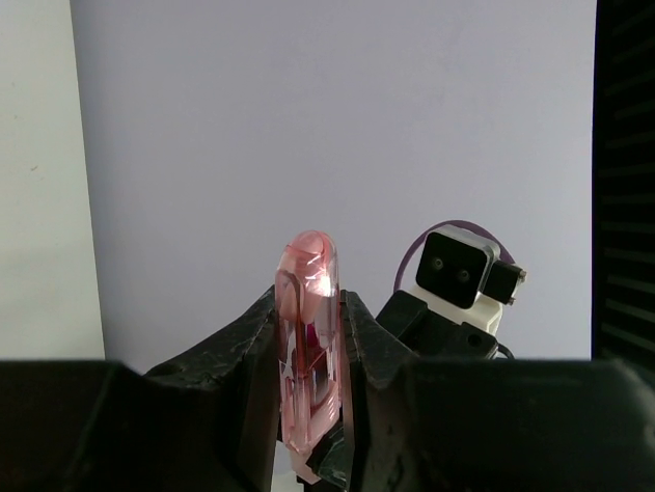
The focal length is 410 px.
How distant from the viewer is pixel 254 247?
2.358 feet

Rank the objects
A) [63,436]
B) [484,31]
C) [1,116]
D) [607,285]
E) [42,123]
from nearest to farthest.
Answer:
[63,436] → [1,116] → [42,123] → [484,31] → [607,285]

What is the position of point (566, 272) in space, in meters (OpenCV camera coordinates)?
(0.432, 0.048, 0.730)

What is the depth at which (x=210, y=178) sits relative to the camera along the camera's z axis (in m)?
0.707

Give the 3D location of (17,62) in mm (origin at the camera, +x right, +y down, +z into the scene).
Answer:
(-387, -229, 508)

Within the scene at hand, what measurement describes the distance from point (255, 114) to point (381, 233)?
29.7 cm

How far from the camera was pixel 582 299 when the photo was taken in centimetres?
73.6

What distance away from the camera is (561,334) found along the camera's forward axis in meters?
0.740

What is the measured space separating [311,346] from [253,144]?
2.038 ft

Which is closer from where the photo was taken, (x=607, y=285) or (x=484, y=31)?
(x=484, y=31)

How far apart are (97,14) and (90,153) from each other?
23.0 cm

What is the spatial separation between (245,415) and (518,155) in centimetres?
74.5

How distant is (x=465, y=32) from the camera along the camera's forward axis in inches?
27.18

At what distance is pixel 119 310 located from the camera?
2.366 ft

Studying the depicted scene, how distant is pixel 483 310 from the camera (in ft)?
0.816

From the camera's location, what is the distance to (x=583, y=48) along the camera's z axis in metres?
0.694

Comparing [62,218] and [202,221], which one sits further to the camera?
[202,221]

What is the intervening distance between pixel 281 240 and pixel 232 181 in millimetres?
134

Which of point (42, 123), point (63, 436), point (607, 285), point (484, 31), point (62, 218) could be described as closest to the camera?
point (63, 436)

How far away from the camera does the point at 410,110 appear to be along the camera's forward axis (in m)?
0.702

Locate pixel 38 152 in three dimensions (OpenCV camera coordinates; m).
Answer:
(-0.383, -0.125, 0.538)

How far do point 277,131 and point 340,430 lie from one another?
0.623m

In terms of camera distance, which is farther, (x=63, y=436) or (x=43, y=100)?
(x=43, y=100)
